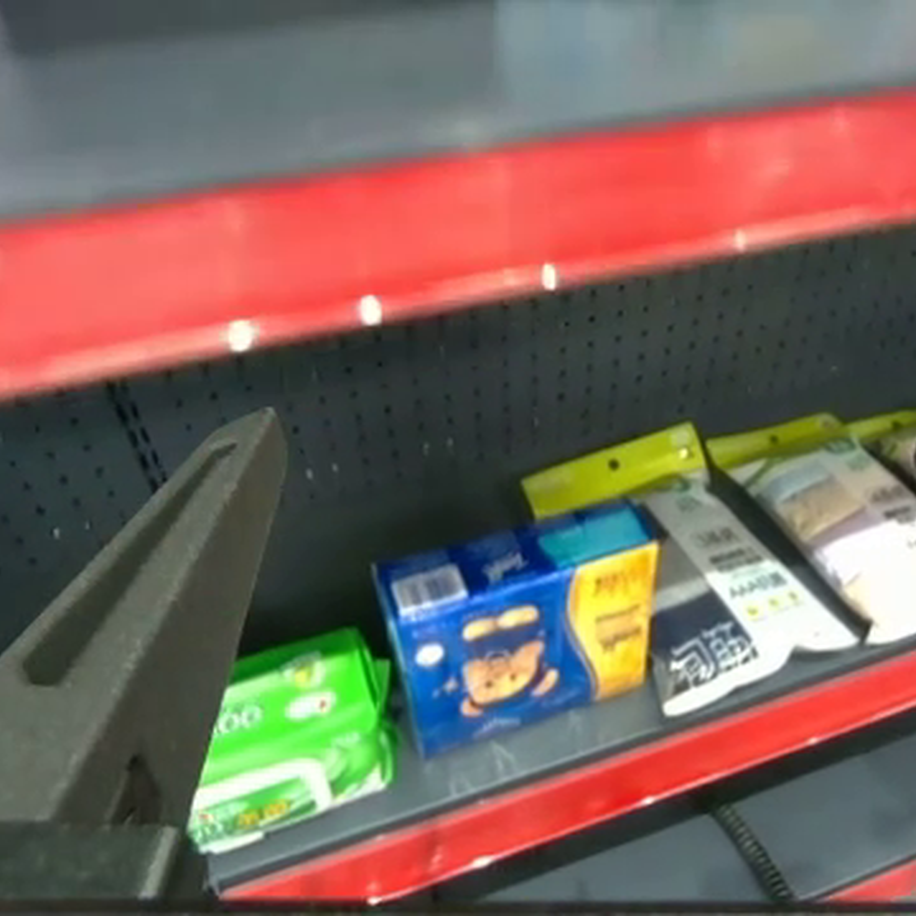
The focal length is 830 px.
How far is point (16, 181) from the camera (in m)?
0.212
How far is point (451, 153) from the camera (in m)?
0.232
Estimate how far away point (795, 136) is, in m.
0.263
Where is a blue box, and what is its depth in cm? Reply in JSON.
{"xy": [520, 609], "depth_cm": 47.5}
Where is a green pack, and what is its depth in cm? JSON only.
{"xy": [304, 739], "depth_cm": 45.3}
